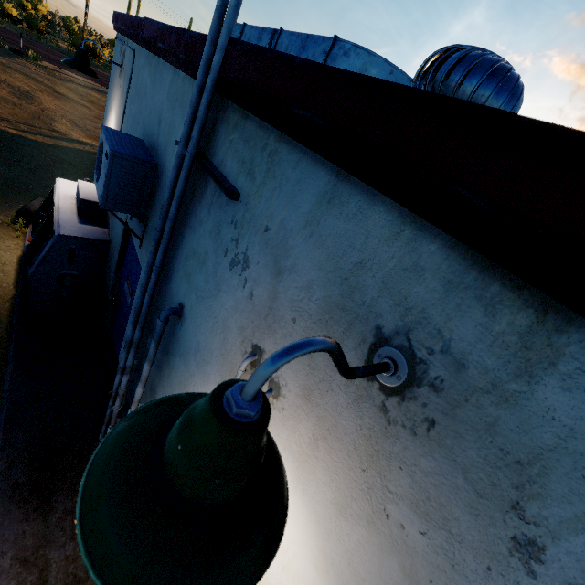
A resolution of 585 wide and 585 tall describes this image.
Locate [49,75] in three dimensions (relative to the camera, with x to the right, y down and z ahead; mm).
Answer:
(-15025, -13441, 18109)

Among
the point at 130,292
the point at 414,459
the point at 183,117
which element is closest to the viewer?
the point at 414,459

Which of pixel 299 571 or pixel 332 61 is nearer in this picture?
pixel 299 571

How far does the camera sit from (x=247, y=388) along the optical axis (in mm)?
526

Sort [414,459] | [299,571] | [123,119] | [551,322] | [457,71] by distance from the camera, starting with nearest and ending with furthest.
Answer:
[551,322], [414,459], [299,571], [457,71], [123,119]

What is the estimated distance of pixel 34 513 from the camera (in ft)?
9.32

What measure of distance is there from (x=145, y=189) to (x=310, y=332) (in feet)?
7.98

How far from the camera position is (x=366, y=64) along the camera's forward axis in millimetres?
2408

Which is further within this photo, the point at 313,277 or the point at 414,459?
the point at 313,277

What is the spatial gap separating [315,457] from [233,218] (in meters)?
1.24

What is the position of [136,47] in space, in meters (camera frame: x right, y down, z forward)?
(-2.05, -3.23, 3.86)

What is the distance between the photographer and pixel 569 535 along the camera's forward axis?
57cm

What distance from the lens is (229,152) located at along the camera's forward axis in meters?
1.72

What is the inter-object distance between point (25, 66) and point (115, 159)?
77.8 feet

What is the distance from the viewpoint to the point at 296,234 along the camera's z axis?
4.04 feet

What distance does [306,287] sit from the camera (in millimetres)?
1167

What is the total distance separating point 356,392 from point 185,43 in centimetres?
268

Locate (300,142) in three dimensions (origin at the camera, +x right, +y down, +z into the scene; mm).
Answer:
(31, -597, 1161)

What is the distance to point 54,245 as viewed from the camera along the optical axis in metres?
4.05

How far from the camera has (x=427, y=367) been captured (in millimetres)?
794

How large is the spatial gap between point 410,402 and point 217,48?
200 centimetres

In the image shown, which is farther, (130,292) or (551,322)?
(130,292)

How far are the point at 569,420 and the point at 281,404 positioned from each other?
36.1 inches
